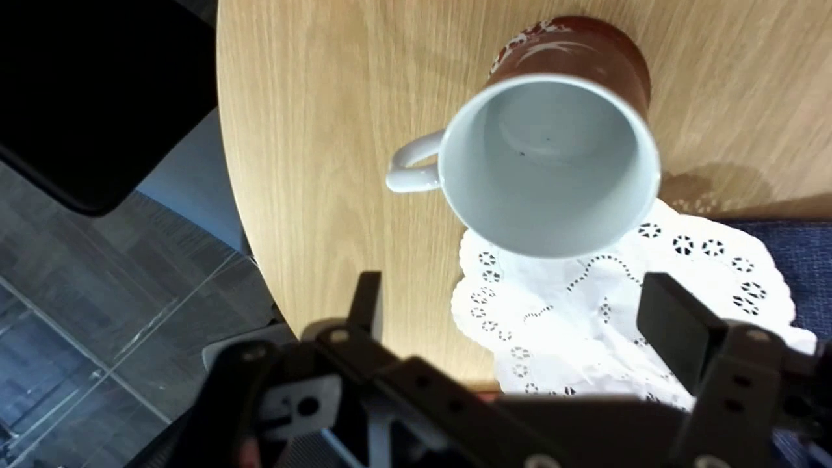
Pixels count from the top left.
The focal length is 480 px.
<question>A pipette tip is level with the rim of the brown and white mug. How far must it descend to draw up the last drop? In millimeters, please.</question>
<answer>87 mm</answer>
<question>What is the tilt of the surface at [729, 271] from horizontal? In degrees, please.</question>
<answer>23 deg</answer>
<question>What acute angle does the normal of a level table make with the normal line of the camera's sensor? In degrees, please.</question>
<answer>42 deg</answer>
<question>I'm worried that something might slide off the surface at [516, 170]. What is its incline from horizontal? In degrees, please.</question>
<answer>90 deg</answer>
